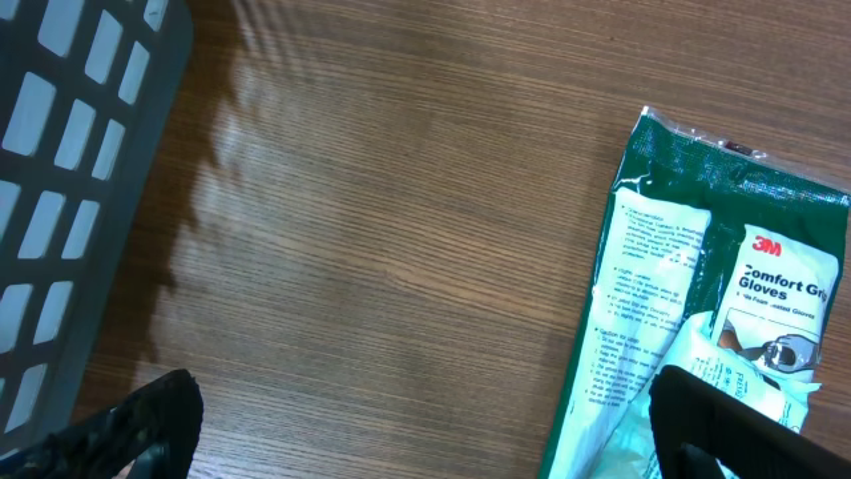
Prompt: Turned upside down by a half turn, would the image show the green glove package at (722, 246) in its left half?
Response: Yes

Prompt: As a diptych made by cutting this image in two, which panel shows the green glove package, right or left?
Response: Right

